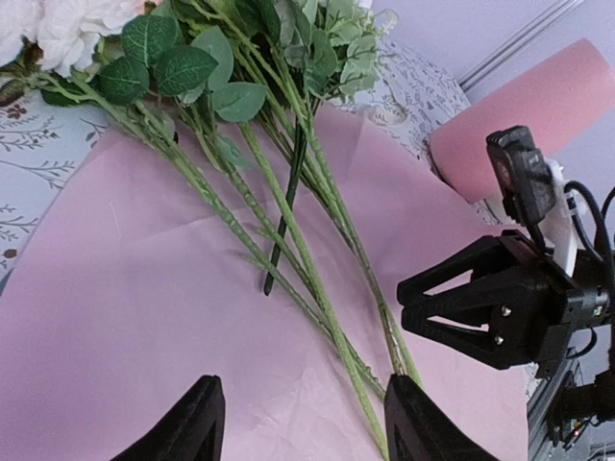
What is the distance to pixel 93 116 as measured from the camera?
0.619ft

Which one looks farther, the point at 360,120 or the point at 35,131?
the point at 360,120

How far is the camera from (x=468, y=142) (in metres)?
0.37

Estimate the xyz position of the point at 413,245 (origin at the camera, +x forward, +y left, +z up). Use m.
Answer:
(0.312, -0.108, -0.019)

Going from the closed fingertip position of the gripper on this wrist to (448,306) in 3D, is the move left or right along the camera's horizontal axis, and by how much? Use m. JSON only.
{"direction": "right", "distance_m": 0.083}

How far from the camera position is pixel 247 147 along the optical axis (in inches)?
9.73

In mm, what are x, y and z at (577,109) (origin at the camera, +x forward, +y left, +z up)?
(268, -312, 133)

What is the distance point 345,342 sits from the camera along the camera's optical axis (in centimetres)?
20.4

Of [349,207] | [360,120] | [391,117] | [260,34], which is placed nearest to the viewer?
[260,34]

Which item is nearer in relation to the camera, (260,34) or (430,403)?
(430,403)

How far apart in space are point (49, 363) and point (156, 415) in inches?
2.45

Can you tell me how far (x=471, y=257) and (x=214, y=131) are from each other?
187 mm

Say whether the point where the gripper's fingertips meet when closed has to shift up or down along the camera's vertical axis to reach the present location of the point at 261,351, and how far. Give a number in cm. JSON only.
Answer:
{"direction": "down", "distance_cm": 2.5}

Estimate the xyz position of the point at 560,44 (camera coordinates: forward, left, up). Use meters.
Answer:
(0.545, -0.629, 0.446)

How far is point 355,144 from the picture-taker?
315 mm

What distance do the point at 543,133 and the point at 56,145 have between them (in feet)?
1.54

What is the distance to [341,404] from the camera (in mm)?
199

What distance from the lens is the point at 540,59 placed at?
23.50 inches

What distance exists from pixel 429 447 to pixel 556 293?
13.7 cm

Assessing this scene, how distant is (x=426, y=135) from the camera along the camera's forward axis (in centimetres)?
45.5

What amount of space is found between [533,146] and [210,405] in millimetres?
190

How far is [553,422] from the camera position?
351 mm

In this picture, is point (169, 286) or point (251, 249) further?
point (251, 249)

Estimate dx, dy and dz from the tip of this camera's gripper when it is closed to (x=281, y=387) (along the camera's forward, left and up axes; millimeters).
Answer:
(90, 15, -47)

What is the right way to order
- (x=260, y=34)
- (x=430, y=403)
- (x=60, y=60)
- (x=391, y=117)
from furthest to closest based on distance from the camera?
(x=391, y=117)
(x=260, y=34)
(x=60, y=60)
(x=430, y=403)

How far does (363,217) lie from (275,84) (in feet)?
0.45

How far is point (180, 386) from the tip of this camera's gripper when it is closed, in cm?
9.7
